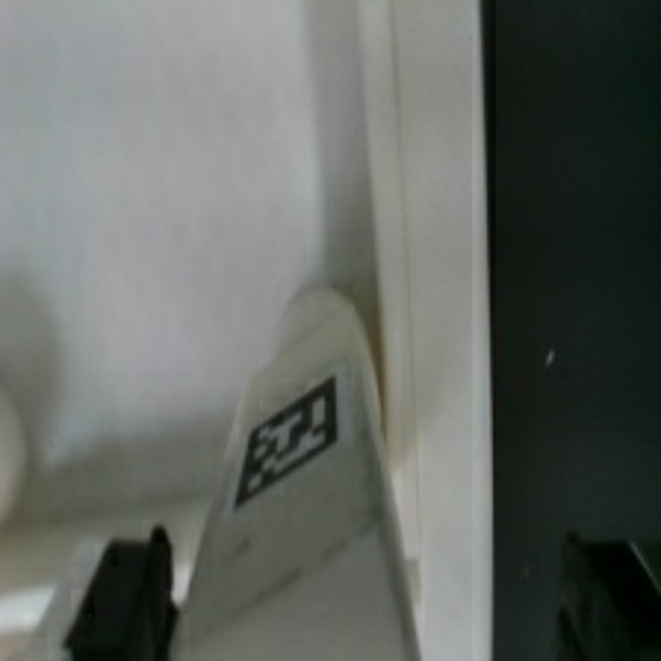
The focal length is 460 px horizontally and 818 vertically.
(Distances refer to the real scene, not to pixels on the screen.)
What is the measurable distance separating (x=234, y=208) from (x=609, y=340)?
0.124m

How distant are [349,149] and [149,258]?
0.066 m

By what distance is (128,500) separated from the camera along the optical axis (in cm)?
16.1

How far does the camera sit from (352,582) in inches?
2.25

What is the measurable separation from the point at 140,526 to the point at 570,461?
147mm

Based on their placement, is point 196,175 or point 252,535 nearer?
point 252,535

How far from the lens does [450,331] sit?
123 millimetres

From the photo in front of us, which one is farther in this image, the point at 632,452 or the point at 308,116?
the point at 632,452

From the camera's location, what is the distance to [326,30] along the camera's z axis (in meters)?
0.136

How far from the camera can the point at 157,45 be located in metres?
0.137

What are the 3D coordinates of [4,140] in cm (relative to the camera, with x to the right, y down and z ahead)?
(-10.0, -3.2, 14.1)

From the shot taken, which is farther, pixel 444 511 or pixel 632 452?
pixel 632 452

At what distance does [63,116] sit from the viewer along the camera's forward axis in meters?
0.140

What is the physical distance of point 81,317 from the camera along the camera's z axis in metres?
0.150

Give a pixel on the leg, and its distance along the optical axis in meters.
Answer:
(296, 450), 0.083 meters

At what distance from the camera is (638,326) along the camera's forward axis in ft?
0.505

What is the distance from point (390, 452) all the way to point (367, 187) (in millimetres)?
46

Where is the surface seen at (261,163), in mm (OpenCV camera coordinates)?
(-23, -28, 142)
